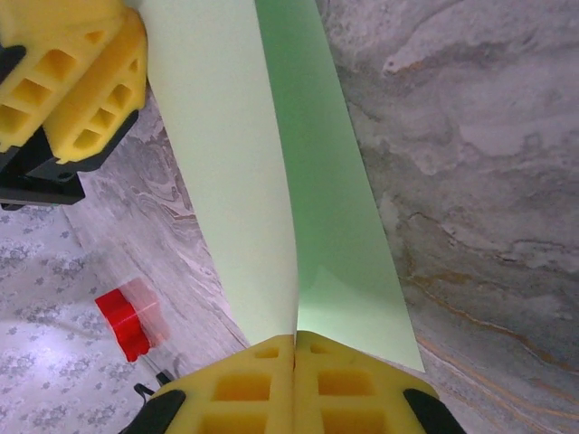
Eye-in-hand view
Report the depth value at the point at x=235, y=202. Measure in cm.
14.0 cm
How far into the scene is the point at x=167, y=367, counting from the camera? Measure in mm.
454 mm
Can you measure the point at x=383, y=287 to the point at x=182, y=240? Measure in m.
0.140 m
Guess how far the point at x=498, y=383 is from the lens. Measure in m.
0.083 m
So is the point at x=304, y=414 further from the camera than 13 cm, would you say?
nope
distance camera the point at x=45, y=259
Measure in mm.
598 mm
